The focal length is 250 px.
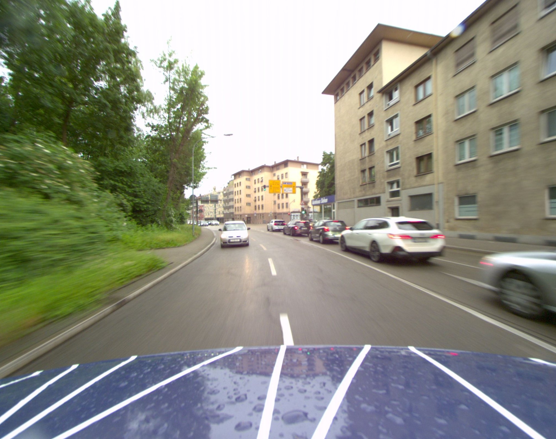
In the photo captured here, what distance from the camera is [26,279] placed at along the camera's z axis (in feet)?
15.0

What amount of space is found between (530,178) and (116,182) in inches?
1002

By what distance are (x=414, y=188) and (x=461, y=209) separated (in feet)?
13.9

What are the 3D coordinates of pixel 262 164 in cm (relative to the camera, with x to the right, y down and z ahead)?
(-438, -1662, 7644)

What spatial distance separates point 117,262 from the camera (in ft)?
23.2

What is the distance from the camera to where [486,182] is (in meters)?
13.7

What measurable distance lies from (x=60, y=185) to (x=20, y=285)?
755 cm

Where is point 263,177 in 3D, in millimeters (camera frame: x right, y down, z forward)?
(-4358, -13184, 78495)

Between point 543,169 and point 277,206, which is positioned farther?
point 277,206

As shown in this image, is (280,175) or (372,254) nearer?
(372,254)

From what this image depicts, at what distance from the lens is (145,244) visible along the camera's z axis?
41.4 feet

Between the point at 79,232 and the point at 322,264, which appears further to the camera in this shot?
the point at 322,264

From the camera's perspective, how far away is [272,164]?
76592 mm

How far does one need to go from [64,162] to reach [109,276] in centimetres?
814

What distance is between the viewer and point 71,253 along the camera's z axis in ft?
19.4

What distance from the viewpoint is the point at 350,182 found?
28.6 m

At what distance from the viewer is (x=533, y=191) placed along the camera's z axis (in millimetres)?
11444

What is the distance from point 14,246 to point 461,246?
1678 cm

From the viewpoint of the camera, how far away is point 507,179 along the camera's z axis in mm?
12594

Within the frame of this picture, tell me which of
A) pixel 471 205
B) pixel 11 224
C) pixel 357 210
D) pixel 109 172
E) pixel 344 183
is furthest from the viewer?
pixel 344 183

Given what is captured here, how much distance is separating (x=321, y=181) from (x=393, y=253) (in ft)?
132

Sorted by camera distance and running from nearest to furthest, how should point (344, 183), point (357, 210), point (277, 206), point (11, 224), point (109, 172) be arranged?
point (11, 224) → point (109, 172) → point (357, 210) → point (344, 183) → point (277, 206)

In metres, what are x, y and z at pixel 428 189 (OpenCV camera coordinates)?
(11.02, -2.17, 17.83)
